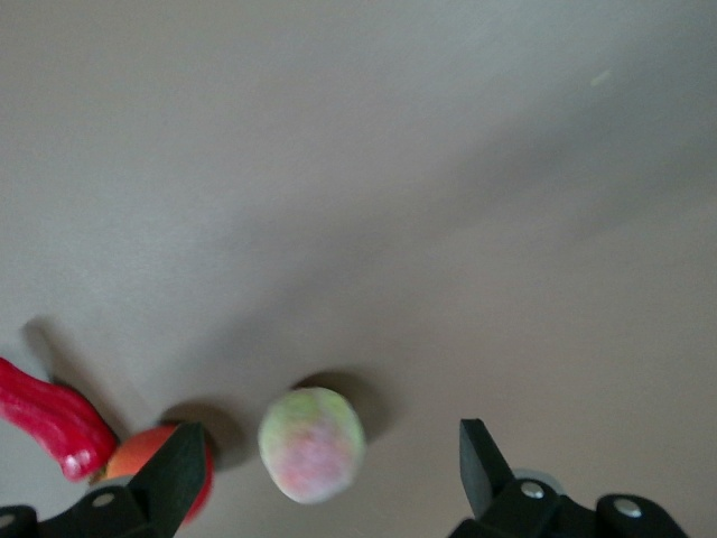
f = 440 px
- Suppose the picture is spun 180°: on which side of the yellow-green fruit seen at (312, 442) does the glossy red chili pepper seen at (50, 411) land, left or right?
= right
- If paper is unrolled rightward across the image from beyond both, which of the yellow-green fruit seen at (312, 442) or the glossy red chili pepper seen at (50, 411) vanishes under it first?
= the glossy red chili pepper
